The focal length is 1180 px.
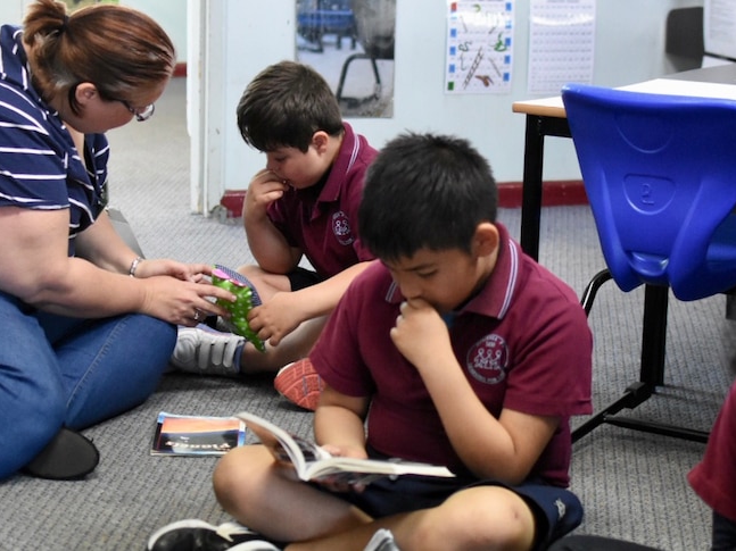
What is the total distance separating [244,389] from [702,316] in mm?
1226

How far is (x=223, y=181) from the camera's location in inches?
146

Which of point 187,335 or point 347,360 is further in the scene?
point 187,335

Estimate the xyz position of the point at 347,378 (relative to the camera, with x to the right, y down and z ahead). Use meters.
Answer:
(-0.03, 0.14, 1.58)

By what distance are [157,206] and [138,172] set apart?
0.62 m

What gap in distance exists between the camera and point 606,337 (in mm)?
2718

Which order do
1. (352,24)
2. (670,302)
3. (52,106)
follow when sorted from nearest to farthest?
(52,106) → (670,302) → (352,24)

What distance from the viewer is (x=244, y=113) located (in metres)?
2.08

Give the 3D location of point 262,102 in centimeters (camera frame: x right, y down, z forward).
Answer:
(-18, -30, 205)

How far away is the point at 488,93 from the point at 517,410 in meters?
2.53

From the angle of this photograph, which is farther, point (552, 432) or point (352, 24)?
point (352, 24)

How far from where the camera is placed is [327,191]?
7.04ft

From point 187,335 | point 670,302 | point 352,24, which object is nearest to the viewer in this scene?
point 187,335

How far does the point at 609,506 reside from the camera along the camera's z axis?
6.20 feet

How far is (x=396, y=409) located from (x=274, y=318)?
0.63 m

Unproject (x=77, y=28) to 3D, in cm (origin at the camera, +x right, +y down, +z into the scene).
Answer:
(-48, -40, 193)

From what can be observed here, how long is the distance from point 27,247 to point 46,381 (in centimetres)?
22

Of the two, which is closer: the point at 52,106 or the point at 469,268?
the point at 469,268

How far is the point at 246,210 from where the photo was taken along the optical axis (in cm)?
231

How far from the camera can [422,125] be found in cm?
381

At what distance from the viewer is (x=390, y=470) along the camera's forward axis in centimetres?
135

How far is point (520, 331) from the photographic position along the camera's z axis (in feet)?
4.83

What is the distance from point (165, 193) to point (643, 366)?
2.19 metres
